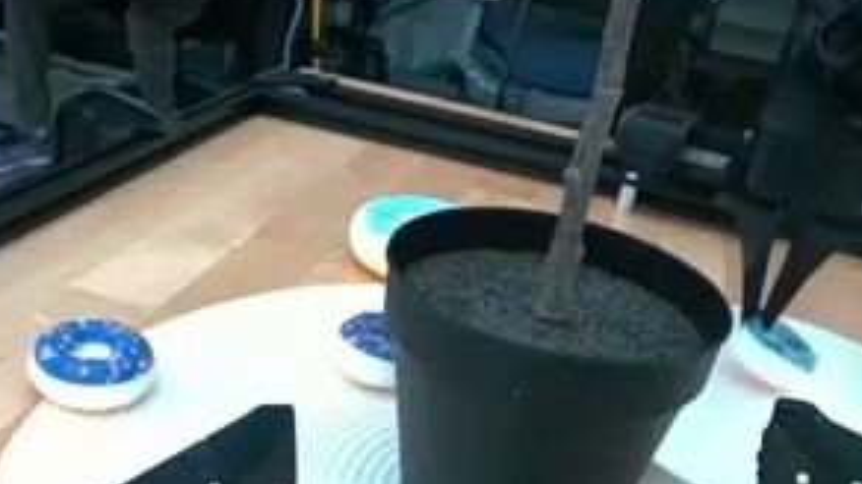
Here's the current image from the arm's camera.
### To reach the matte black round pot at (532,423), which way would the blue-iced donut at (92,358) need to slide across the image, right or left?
right

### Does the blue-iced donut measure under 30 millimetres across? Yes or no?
no

